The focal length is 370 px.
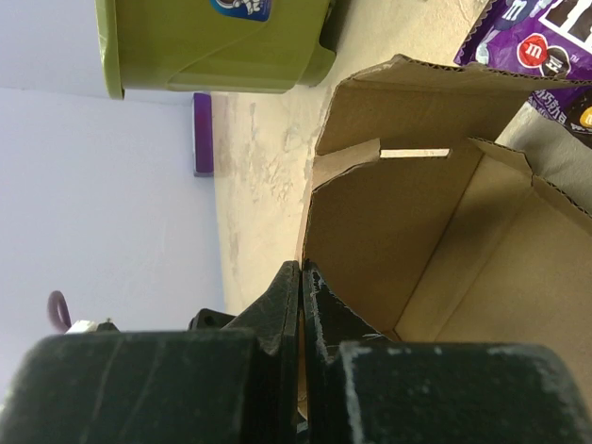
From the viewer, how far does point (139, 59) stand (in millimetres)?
243

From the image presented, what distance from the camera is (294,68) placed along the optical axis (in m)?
0.29

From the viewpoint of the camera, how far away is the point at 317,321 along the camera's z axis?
0.09 m

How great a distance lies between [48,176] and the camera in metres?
0.77

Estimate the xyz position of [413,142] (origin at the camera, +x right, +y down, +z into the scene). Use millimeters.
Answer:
(41, -28, 130)

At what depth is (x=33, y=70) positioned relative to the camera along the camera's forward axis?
0.75m

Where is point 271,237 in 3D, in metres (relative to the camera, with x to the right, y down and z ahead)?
(-0.030, 0.019, 0.466)

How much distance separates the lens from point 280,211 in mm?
436

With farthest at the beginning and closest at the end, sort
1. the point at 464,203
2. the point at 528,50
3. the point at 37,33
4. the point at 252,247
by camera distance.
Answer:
the point at 37,33 → the point at 252,247 → the point at 464,203 → the point at 528,50

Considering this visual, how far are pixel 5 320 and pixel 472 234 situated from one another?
32.30 inches

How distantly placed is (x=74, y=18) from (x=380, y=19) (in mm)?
632

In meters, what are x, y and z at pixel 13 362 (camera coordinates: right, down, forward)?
(-0.508, 0.253, 0.670)

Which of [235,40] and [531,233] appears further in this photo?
[235,40]

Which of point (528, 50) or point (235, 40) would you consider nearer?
point (528, 50)

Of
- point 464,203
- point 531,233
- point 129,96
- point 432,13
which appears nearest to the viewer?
point 531,233

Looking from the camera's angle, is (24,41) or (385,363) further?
(24,41)

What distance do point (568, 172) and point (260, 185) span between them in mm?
401

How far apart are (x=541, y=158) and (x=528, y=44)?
44mm

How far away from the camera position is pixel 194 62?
0.852ft

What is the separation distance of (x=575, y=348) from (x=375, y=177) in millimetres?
96

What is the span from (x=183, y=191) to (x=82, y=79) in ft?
1.02

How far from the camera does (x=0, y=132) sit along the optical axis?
2.507 feet

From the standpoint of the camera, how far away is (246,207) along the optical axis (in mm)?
582
